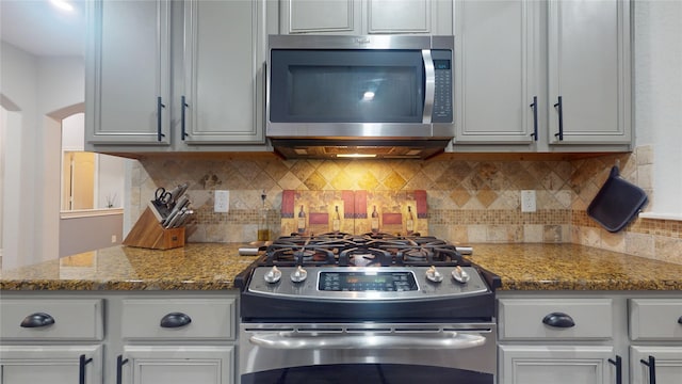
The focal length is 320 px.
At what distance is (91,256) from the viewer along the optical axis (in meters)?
1.43

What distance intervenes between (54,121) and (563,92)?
488 cm

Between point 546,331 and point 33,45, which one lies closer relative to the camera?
point 546,331

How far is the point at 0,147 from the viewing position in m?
4.23

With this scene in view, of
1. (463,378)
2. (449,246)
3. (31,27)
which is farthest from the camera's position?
(31,27)

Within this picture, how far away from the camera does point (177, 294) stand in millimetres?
1072

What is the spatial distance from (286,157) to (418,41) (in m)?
0.89

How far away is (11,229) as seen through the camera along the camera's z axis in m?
3.39

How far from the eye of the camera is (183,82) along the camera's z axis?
4.90ft

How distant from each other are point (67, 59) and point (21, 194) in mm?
1574

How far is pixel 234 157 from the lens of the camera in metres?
1.80

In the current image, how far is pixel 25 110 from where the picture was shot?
11.2ft

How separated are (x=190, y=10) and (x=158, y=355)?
146 centimetres

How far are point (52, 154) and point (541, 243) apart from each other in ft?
15.9

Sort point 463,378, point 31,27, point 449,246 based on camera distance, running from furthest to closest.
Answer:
point 31,27 > point 449,246 > point 463,378

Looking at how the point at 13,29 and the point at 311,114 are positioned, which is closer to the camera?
the point at 311,114

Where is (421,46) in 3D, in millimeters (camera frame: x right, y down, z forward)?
(354, -640, 1402)

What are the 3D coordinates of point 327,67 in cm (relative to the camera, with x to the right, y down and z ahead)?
(-6, -55, 142)

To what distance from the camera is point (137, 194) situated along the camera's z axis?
1837 millimetres

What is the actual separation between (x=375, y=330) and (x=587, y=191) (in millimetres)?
1486

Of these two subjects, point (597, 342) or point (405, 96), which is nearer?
point (597, 342)

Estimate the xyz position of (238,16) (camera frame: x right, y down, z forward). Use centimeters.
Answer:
(-48, -82, 149)

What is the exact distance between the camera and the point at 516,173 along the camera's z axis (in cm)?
185
